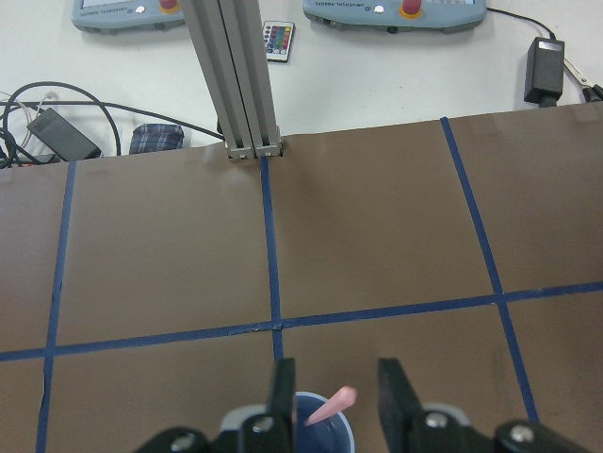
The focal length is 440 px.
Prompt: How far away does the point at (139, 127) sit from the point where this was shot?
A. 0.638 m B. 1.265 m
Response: A.

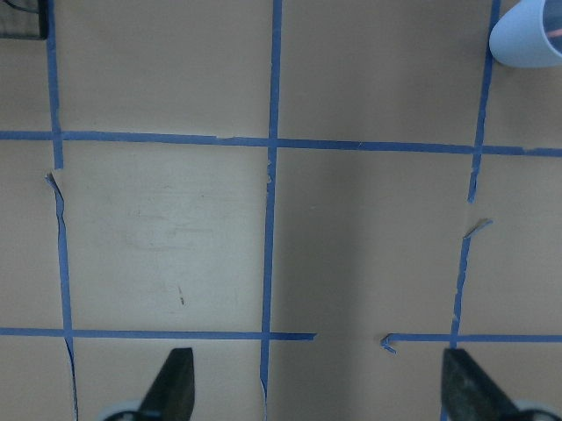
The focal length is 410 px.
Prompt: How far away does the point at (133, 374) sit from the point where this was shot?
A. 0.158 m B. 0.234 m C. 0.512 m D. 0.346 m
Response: C.

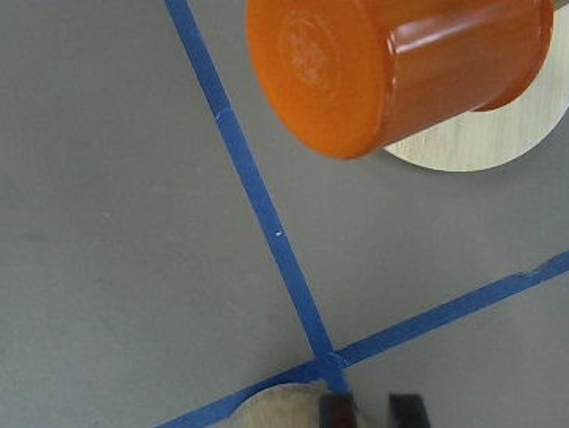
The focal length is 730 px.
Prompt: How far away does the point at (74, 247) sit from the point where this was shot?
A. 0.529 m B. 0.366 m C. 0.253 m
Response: B.

